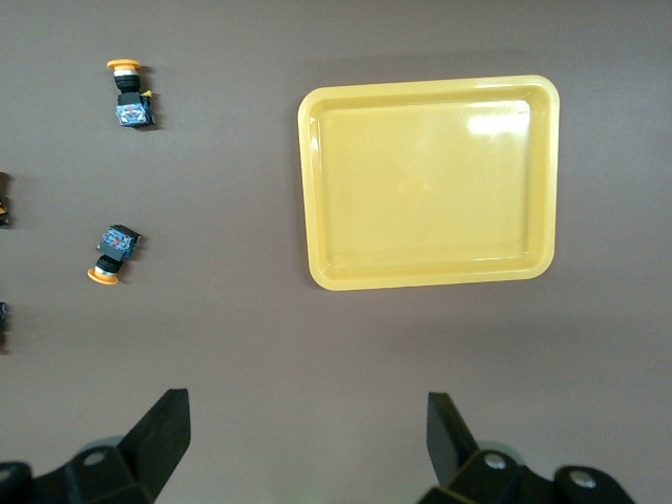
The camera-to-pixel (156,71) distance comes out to five hundred thirty-one millimetres.
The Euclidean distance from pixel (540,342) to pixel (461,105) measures three hundred sixty-one millimetres.
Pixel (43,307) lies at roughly five hundred ninety millimetres from the camera.
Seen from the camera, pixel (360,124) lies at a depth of five hundred forty millimetres.
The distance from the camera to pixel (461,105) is five hundred thirty-six millimetres.
